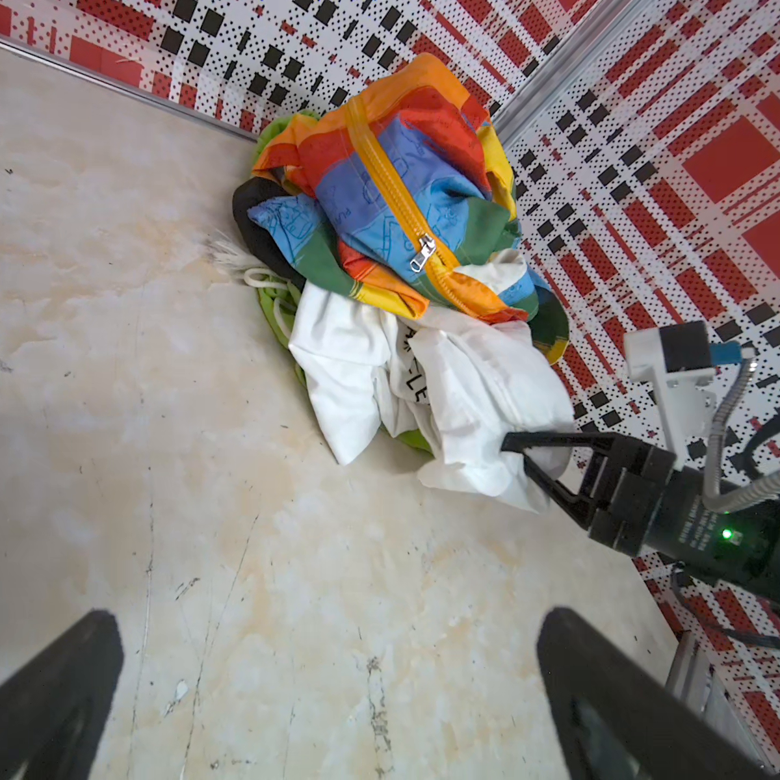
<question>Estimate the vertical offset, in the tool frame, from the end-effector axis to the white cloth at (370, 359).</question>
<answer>down: 55 millimetres</answer>
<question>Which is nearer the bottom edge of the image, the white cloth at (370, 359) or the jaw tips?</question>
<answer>the jaw tips</answer>
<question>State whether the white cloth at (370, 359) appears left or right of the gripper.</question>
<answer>right</answer>
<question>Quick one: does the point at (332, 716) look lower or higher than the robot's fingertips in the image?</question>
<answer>lower</answer>
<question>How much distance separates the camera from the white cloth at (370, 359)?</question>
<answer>approximately 361 millimetres</answer>
